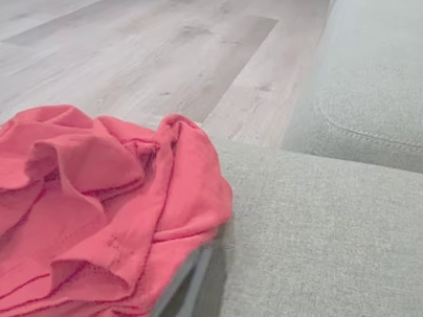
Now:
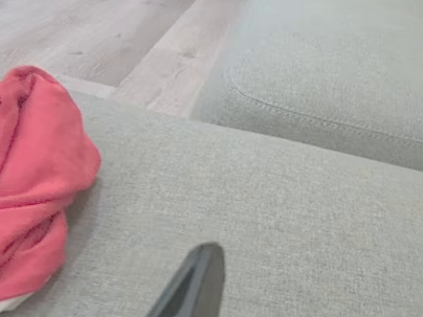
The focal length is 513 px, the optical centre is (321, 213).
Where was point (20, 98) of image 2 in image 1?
[172, 143]
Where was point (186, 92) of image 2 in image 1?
[266, 124]
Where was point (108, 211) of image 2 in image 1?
[244, 240]
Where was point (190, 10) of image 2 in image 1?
[262, 46]
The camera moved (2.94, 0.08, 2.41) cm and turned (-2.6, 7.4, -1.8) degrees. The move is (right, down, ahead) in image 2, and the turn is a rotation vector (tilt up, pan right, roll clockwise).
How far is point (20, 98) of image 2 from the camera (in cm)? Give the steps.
Match in image 1: (172, 143)
Lens distortion: small
Corrected for the turn = (172, 143) rotated by (2.6, -7.4, 1.8) degrees = (98, 109)
Parallax in x = 98 - 20 = 78 px
Pixels from centre = 98 - 321 = -223 px
Depth = (focal length * move right - pixels from centre * move ahead) / parallax = (513 * 2.94 - (-223) * 2.41) / 78 = (1508.22 - (-537.43)) / 78 = 2045.65 / 78 = 26.2 cm
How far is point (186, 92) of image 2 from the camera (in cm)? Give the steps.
Match in image 1: (266, 124)
Lens distortion: small
Corrected for the turn = (266, 124) rotated by (2.6, -7.4, 1.8) degrees = (200, 95)
Parallax in x = 200 - 186 = 14 px
Pixels from centre = 200 - 321 = -121 px
Depth = (focal length * move right - pixels from centre * move ahead) / parallax = (513 * 2.94 - (-121) * 2.41) / 14 = (1508.22 - (-291.61)) / 14 = 1799.83 / 14 = 128.6 cm
